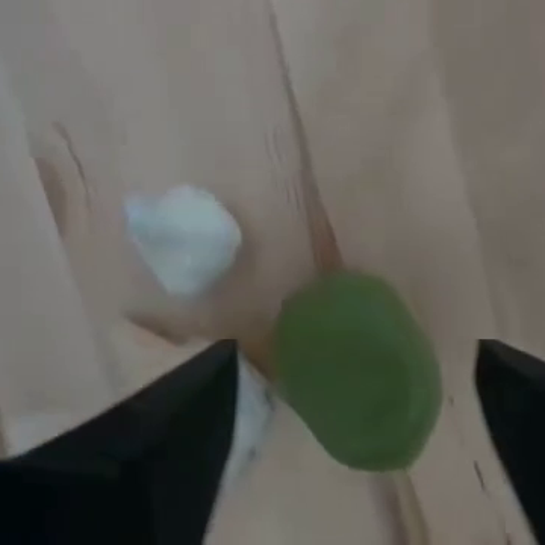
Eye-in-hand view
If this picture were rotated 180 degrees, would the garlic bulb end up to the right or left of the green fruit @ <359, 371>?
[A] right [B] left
A
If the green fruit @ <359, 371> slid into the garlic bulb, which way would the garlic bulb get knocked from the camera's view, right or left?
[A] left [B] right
A
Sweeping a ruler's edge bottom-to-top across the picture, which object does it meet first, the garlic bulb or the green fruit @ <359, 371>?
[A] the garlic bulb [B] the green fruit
B
